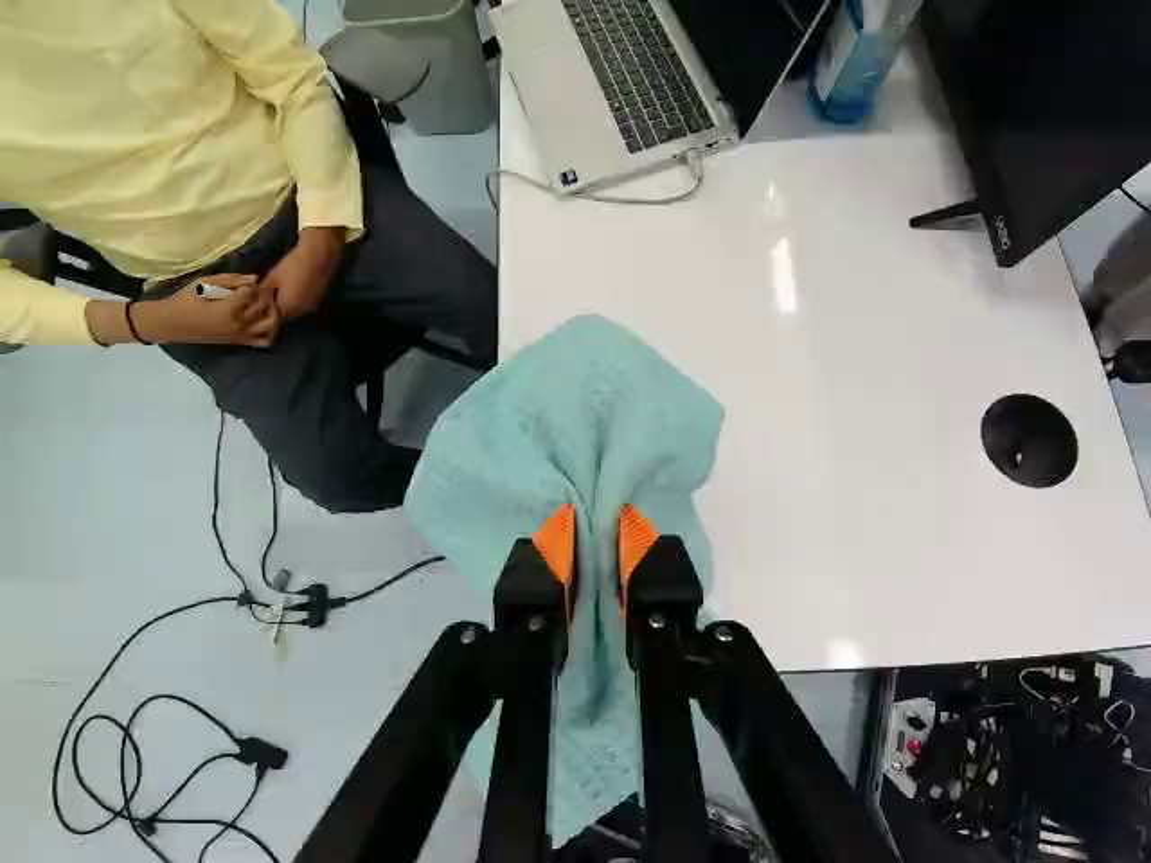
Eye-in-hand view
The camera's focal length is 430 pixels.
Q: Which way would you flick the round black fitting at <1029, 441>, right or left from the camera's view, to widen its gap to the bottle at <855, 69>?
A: right
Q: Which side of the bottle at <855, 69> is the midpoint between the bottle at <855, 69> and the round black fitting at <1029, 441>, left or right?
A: right
